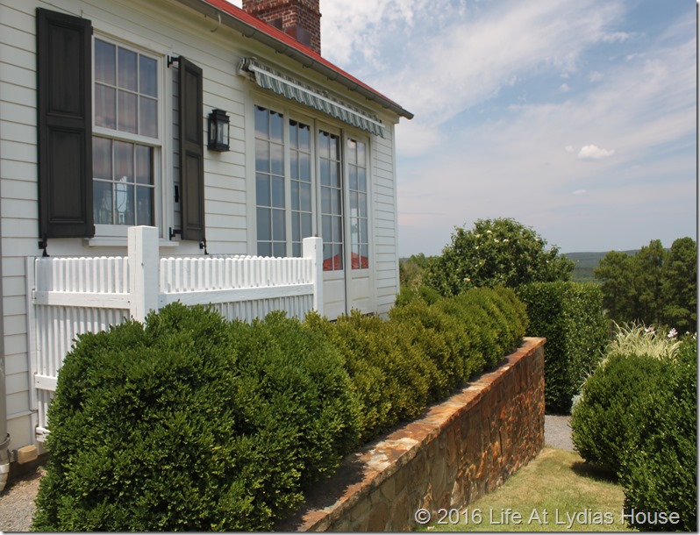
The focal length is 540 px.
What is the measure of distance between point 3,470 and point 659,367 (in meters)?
6.28

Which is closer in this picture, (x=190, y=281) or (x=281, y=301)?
(x=190, y=281)

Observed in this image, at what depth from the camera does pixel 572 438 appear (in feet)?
21.8

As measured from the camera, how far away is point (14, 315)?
4.16m

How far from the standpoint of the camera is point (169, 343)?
259cm

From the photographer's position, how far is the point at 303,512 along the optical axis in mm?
2635

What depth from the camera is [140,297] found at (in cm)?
353

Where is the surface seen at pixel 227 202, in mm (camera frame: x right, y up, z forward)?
(-1426, 762, 6246)

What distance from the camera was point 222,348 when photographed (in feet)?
9.12

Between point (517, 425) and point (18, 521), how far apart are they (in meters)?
5.13

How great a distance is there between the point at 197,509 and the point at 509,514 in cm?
315

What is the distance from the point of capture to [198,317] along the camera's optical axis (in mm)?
2986

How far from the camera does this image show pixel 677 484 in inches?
127

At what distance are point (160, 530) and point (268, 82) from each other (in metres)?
5.44

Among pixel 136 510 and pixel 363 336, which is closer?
pixel 136 510

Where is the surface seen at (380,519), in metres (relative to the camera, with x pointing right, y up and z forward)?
(0.18, -1.47, 3.13)

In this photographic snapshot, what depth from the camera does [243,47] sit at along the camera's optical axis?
6496 mm

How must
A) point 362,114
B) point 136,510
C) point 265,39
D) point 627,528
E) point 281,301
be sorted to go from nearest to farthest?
point 136,510
point 627,528
point 281,301
point 265,39
point 362,114

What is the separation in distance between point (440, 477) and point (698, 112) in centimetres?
331

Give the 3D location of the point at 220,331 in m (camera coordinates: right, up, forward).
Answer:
(-0.72, -0.36, 2.99)

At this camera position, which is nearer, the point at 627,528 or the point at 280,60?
the point at 627,528

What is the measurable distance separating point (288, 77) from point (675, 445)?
5.87 m

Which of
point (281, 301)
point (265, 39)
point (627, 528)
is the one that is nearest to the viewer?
point (627, 528)
